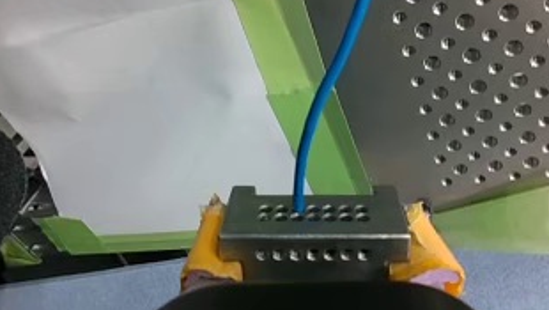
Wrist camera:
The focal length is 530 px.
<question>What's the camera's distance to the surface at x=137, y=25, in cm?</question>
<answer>33 cm</answer>
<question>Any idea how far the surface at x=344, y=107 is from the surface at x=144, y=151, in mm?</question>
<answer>169 mm</answer>
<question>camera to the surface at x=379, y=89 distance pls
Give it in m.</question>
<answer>0.30 m</answer>
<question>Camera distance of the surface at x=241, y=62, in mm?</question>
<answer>318 mm</answer>
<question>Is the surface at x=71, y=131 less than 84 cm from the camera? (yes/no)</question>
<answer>yes</answer>
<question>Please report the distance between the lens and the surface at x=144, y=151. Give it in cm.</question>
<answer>41 cm</answer>
